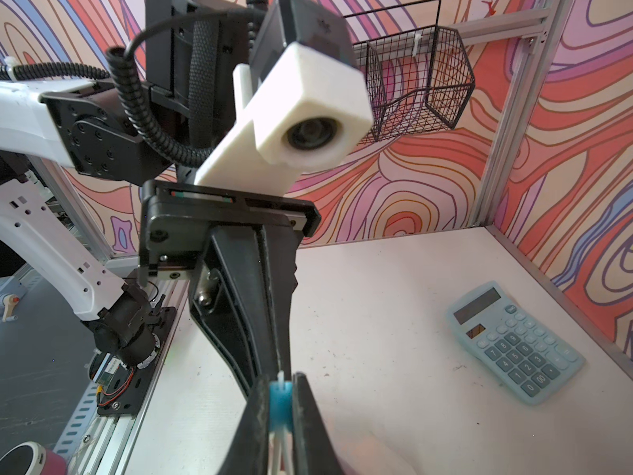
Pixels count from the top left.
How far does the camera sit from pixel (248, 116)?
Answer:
Roughly 94 mm.
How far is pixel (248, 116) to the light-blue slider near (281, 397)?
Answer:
Roughly 94 mm.
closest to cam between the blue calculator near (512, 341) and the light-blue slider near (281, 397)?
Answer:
The light-blue slider.
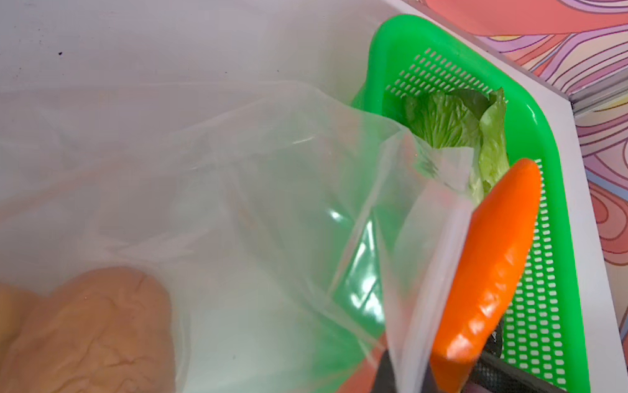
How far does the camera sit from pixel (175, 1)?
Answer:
Roughly 363 mm.
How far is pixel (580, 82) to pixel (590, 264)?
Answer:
Roughly 322 mm.
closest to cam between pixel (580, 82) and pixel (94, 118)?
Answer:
Pixel (94, 118).
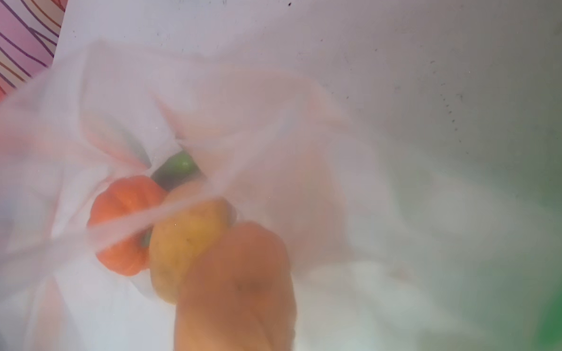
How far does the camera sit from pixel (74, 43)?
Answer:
Roughly 404 mm.
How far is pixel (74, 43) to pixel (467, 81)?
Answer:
Roughly 454 mm.
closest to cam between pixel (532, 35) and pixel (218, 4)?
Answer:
Pixel (532, 35).
